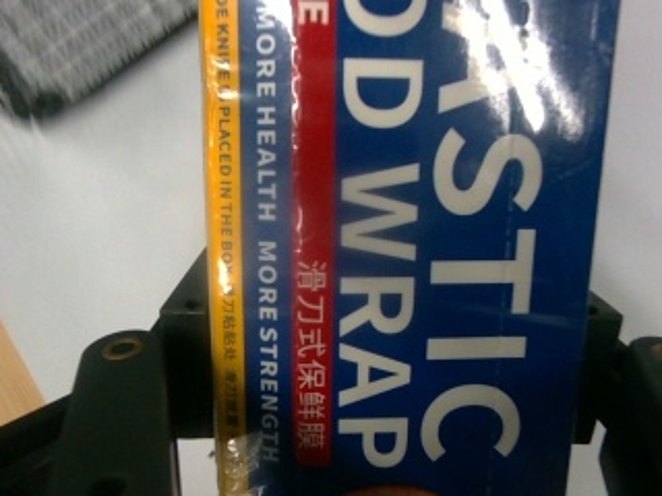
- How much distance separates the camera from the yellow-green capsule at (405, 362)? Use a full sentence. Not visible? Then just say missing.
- missing
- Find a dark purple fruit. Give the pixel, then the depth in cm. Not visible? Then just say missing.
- missing
- Give a pixel on the box, and its distance along the optical axis in cm. Not visible? Then just say missing.
- (443, 207), 5.5 centimeters
